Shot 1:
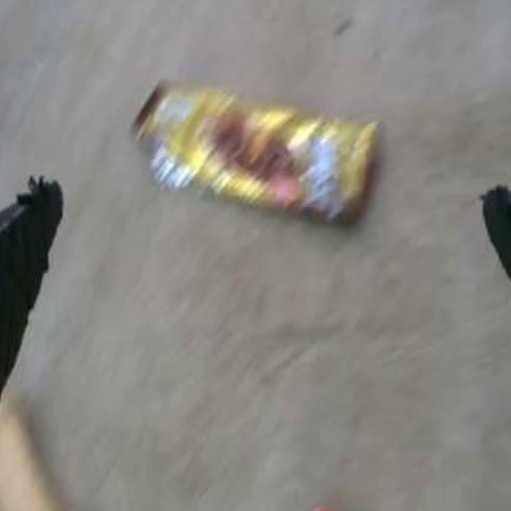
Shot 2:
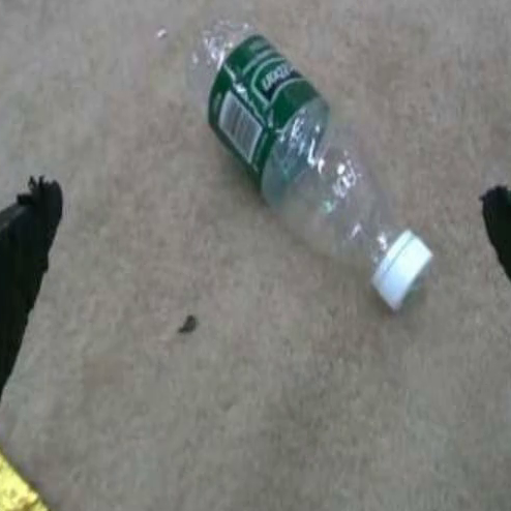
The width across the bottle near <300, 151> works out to 2.1 inches.
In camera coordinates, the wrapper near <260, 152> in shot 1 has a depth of 16.1 inches.
